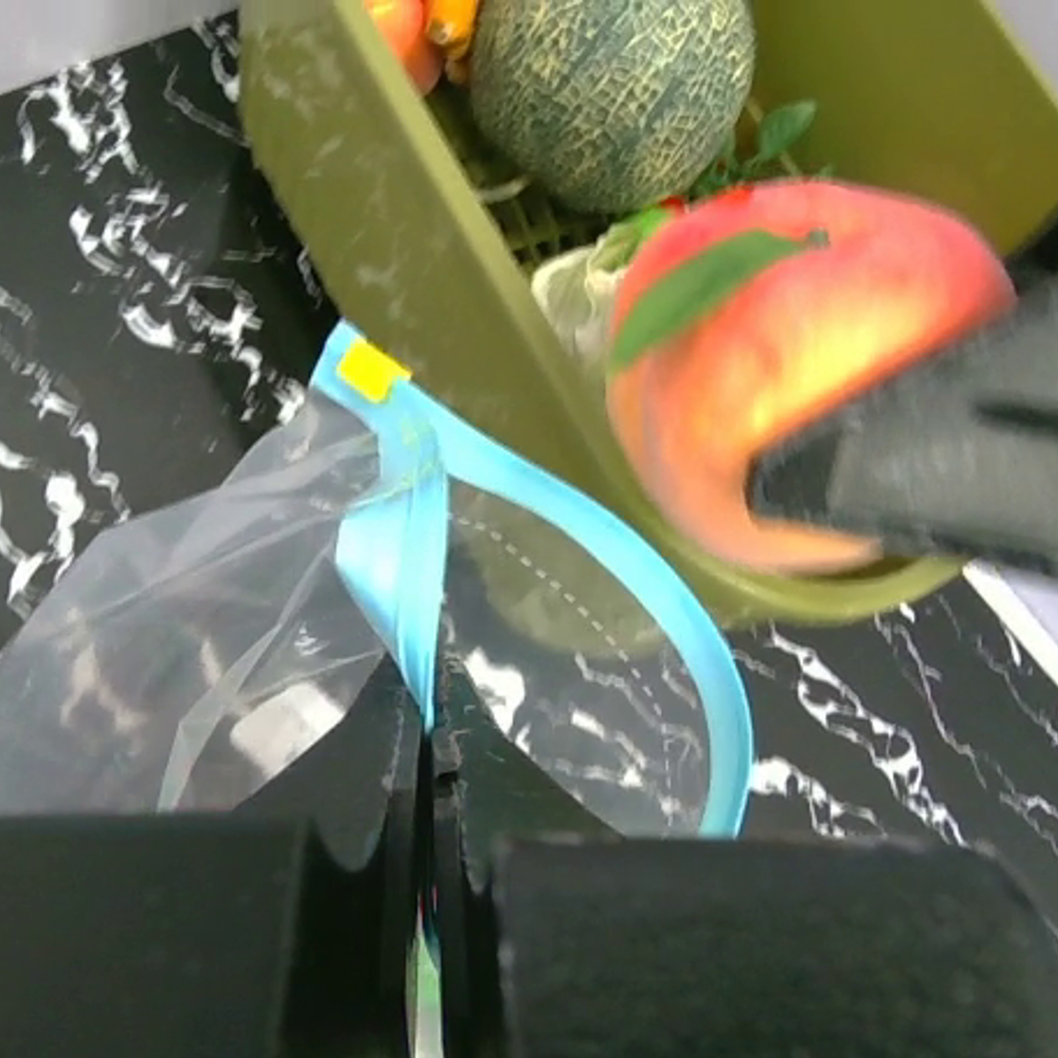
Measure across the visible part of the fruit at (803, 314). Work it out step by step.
Actual size ~ 7.2 cm
Endpoints: (685, 535), (871, 190)
Apparent size = sqrt((871 - 685)**2 + (535 - 190)**2) = 392 px
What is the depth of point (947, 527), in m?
0.142
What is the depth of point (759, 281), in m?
0.152
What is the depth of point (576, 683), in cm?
40.4
